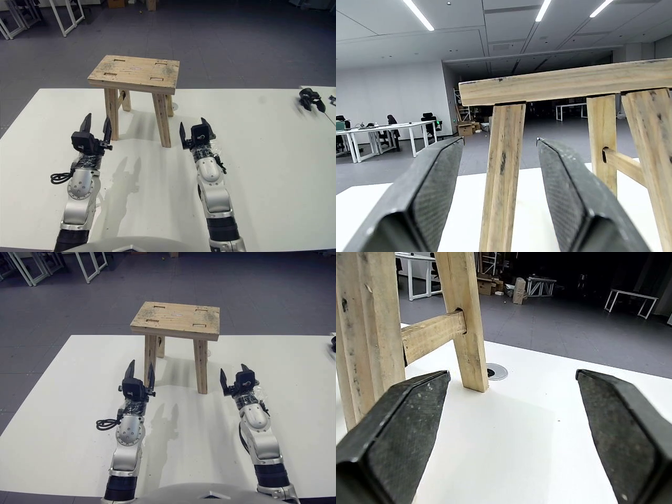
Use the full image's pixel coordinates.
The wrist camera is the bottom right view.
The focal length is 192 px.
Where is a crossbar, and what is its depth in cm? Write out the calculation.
Location: (435, 334)
Edge pixels: (428, 319), (437, 347)
Apparent span = √((437 - 428)² + (347 - 319)²) = 29 px
Physical span ≈ 2.8 cm
Distance from the camera = focal length × physical span / apparent span = 192 × 2.8 / 29 = 18.5 cm
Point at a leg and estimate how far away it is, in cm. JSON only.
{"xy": [357, 307], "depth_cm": 11.6}
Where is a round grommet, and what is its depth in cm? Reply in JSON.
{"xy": [496, 370], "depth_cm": 34.2}
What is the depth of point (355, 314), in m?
0.12
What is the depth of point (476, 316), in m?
0.23
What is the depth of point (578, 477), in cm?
18.8
